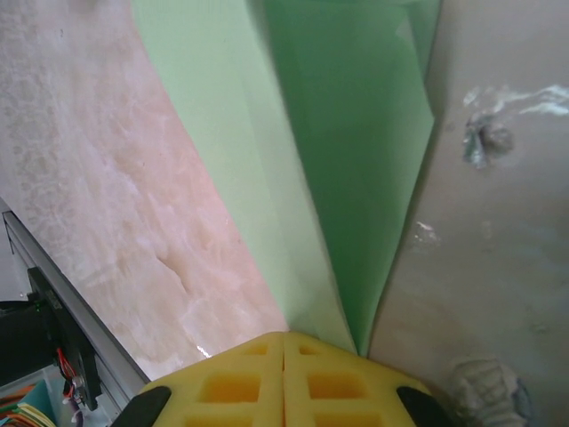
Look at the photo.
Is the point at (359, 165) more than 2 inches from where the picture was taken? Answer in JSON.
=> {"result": true}
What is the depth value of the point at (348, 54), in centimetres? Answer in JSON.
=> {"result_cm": 6.1}
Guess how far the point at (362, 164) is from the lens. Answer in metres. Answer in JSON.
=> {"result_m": 0.064}
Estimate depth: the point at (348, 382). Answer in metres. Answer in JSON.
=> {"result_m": 0.070}
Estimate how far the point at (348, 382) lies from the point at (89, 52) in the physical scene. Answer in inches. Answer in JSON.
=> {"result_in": 6.4}
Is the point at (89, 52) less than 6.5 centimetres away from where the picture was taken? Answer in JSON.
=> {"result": false}
